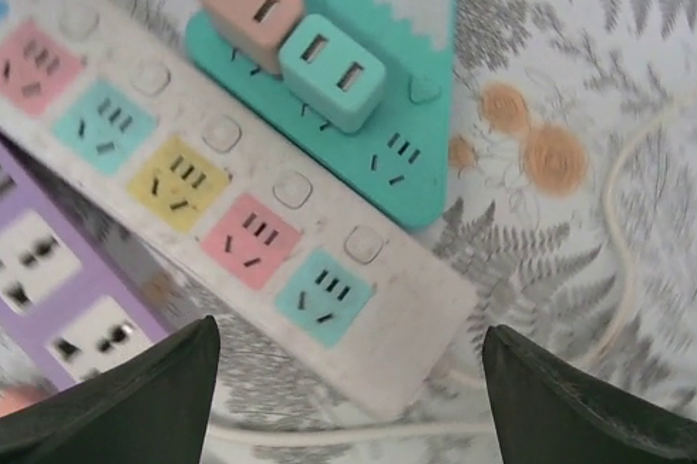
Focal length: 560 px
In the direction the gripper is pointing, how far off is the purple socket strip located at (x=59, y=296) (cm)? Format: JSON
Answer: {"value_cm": 6.1}
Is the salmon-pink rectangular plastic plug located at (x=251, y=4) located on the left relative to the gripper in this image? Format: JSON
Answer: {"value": true}
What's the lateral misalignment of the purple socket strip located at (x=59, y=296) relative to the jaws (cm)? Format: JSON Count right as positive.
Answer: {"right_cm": -12.7}
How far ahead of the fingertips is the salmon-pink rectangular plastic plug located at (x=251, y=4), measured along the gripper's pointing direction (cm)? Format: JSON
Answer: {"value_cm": 13.7}
